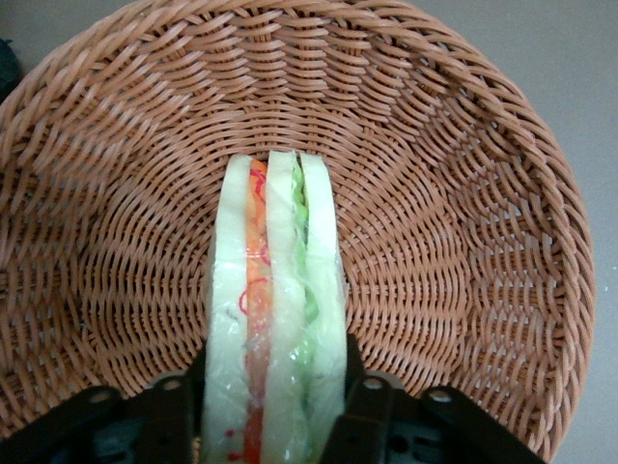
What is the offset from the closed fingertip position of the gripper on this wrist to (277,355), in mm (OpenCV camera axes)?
(0, -12, -34)

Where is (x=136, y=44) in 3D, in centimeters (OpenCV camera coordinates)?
(-7.5, -8.3, 16.0)

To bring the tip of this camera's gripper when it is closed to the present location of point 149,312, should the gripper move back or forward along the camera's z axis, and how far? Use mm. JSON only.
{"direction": "forward", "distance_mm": 42}

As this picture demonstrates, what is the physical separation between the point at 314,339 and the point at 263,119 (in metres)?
0.123

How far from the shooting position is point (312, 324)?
138 millimetres

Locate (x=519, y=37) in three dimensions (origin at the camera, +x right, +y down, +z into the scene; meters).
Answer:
(0.125, -0.120, 0.224)

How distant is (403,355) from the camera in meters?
0.213

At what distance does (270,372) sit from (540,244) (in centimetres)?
14.3

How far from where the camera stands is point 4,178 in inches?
6.28

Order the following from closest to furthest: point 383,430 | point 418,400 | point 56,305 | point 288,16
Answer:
point 383,430, point 418,400, point 288,16, point 56,305

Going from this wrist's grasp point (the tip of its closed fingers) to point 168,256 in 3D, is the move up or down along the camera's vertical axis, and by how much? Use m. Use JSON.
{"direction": "up", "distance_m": 0.042}

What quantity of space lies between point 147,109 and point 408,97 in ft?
0.426

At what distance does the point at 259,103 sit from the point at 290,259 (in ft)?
0.319

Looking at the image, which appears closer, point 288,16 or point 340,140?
point 288,16

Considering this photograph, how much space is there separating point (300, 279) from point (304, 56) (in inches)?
4.23

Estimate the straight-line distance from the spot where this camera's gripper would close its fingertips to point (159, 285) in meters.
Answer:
0.085

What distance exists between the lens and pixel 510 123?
16.3 cm

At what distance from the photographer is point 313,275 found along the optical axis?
149 millimetres

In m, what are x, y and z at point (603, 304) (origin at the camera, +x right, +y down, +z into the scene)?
(0.186, 0.043, 0.237)

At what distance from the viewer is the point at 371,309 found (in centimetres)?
20.9

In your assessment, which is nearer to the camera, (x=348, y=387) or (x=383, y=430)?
(x=383, y=430)

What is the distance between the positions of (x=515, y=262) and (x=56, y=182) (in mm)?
229

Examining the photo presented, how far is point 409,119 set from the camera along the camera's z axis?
0.193m

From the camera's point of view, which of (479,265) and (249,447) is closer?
(249,447)

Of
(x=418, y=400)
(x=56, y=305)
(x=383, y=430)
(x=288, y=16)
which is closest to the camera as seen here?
(x=383, y=430)

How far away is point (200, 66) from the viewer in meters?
0.177

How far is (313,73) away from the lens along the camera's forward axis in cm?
18.7
